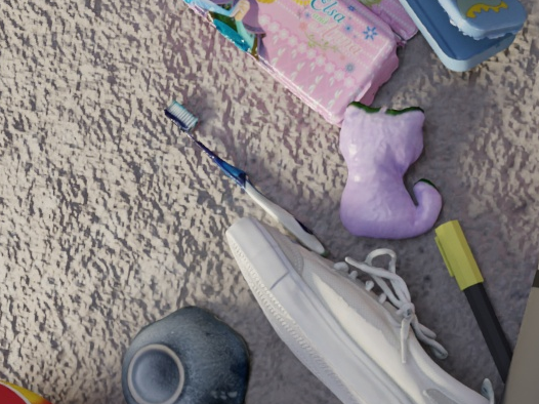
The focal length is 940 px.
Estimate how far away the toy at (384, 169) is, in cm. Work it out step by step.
Edge pixels: (390, 109), (390, 239)
True size ~ 9.6 cm
Size in the image = 239 - 109 = 130 px
Depth = focal length * true size / size in the image = 940 * 9.6 / 130 = 69.4 cm
